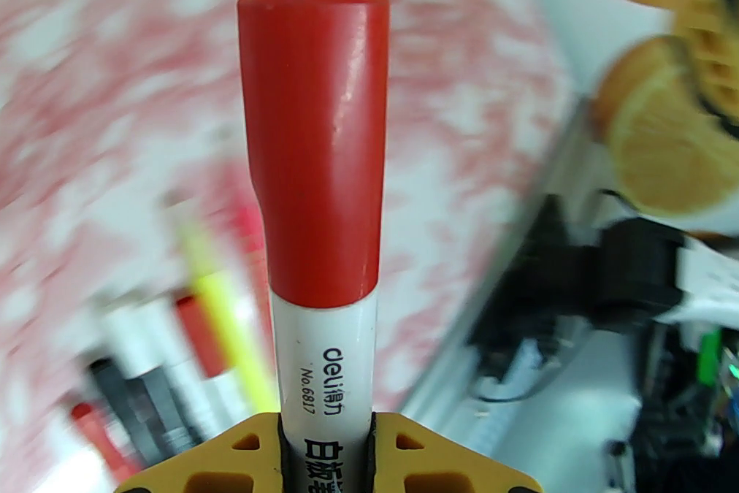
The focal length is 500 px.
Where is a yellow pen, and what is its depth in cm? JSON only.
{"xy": [211, 282], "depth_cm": 22.2}
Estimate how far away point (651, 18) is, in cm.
46.8
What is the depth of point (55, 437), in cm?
17.4
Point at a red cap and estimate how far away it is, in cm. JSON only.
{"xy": [312, 53], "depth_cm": 5.0}
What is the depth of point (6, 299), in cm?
17.1
